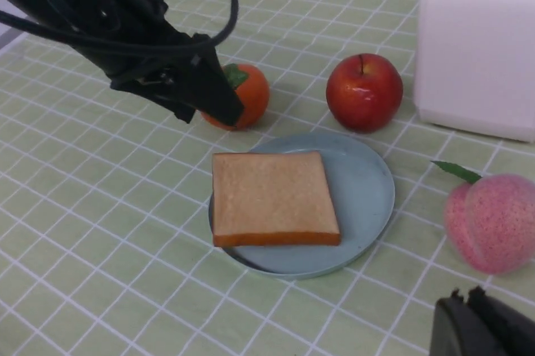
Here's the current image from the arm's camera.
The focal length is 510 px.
**i need the depth for the red apple @ (363, 90)**
~20.5 inches.

**Now find how far the red apple @ (363, 90) is from the orange fruit @ (246, 78).**
~5.8 inches.

**will need to grip the red apple @ (363, 90), how wide is it**
~3.1 inches.

**Find the depth of the orange fruit @ (246, 78).**
~23.3 inches.

